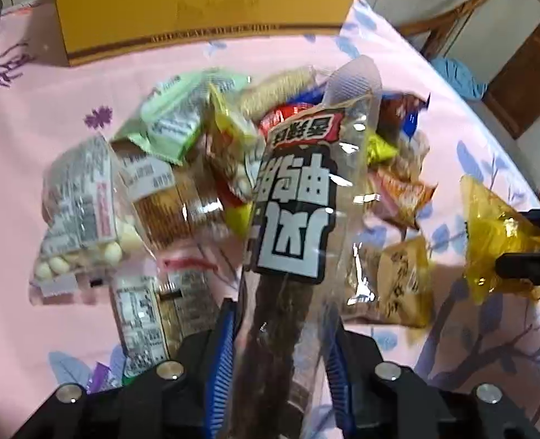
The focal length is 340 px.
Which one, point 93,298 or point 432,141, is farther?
point 432,141

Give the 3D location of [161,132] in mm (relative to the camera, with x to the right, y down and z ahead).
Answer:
(-73, -59, 218)

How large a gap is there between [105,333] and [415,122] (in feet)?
0.884

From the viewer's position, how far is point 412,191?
9.89 inches

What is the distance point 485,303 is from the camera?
0.245 meters

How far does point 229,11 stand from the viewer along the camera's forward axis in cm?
29.9

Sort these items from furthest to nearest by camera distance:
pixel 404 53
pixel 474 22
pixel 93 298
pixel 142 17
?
pixel 474 22, pixel 404 53, pixel 142 17, pixel 93 298

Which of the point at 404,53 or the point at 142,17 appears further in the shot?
the point at 404,53

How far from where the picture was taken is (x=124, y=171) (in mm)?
211

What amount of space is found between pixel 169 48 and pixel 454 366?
391 millimetres

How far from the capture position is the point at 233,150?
193 millimetres

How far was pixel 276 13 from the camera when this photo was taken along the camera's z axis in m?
0.323

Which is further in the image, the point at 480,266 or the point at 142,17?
the point at 142,17

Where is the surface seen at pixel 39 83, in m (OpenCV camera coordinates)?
(-0.229, -0.134, 0.261)

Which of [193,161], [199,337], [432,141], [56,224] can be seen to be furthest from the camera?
[432,141]

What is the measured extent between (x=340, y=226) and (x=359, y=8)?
0.483 m

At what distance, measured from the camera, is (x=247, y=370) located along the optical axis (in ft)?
0.323

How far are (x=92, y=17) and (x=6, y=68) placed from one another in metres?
0.131

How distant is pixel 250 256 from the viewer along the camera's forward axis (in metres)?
0.110

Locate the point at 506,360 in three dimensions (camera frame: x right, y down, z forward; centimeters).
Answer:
(20.3, 12.1, 22.3)

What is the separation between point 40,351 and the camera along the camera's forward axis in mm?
165

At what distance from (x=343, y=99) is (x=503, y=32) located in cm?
113.5

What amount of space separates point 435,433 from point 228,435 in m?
0.070
